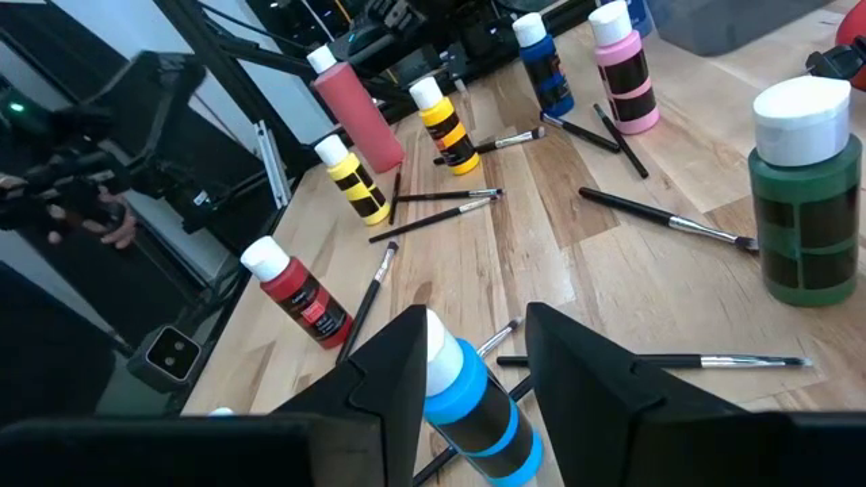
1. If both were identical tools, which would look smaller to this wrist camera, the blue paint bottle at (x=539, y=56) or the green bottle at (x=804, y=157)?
The blue paint bottle.
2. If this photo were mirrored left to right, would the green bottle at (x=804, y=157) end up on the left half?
Yes.
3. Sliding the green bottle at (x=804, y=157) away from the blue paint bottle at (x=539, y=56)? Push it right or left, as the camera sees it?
Right.
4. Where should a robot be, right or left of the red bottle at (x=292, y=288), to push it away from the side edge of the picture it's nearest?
Left.
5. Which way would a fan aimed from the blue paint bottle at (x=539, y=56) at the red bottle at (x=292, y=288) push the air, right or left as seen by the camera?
Left.
